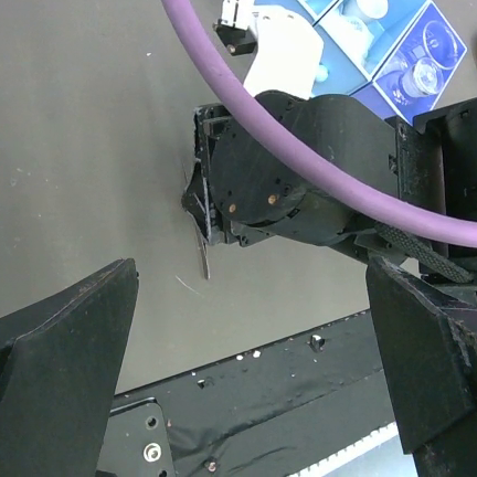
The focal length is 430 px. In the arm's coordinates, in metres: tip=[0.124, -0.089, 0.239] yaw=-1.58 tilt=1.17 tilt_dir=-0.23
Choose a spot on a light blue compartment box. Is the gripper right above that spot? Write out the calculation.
Light blue compartment box: pixel (407, 87)
Spot straight below the gripper: (124, 297)
Offset right in the image ≈ 0.253 m
Offset up in the image ≈ 0.213 m
Image right, in the arm's axes = (cos(yaw), sin(yaw)) = (cos(-1.58), sin(-1.58)) = (-0.009, -1.000)
Image up, in the arm's axes = (-sin(yaw), cos(yaw)) = (1.000, -0.009)
Move = offset right * image right + offset up * image up = 0.253 * (-0.009, -1.000) + 0.213 * (1.000, -0.009) = (0.211, -0.255) m
New position = tip + move = (0.124, -0.089) + (0.211, -0.255) = (0.335, -0.344) m
Length of the move = sqrt(0.211^2 + (-0.255)^2) = 0.331 m
Lined up (within 0.02 m)? 0.331 >= 0.02, so no
